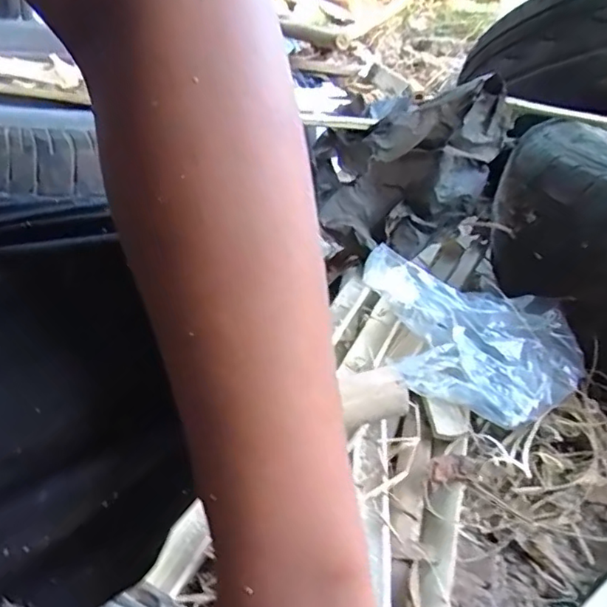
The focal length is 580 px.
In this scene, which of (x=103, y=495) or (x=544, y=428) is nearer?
(x=103, y=495)

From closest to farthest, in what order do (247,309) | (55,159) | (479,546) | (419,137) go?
(247,309)
(479,546)
(55,159)
(419,137)

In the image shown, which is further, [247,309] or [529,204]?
[529,204]

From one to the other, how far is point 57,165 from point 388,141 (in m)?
0.30

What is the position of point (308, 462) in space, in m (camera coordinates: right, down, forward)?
(0.002, 0.053, 0.192)

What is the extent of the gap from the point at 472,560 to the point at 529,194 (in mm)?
376

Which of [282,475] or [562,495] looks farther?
[562,495]

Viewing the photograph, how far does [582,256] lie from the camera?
519 millimetres

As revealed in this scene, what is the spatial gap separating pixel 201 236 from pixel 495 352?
361mm

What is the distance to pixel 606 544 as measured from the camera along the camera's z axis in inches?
15.99

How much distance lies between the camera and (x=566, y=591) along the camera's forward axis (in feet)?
1.25

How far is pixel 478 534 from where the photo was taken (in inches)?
16.38

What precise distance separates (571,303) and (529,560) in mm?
247

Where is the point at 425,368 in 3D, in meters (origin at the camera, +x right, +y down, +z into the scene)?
(0.102, 0.054, 0.484)

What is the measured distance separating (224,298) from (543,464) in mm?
386

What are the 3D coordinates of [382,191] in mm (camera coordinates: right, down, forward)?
(87, -123, 642)

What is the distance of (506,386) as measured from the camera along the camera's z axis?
0.47m

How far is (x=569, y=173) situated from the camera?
532mm

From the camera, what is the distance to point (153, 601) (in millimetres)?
268

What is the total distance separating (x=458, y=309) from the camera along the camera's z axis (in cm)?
49.9

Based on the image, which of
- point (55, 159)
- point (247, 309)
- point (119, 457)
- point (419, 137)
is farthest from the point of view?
point (419, 137)

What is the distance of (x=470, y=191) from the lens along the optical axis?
634 mm

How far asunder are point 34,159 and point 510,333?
0.42m
